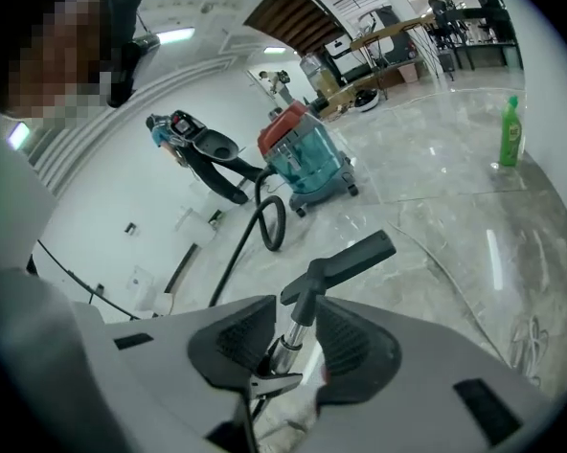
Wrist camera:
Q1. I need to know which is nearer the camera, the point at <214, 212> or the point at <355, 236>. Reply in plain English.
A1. From the camera's viewpoint, the closer of the point at <214, 212> and the point at <355, 236> is the point at <355, 236>.

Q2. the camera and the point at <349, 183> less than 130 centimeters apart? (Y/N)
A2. Y.

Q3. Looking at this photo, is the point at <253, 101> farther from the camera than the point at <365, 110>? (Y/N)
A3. Y.

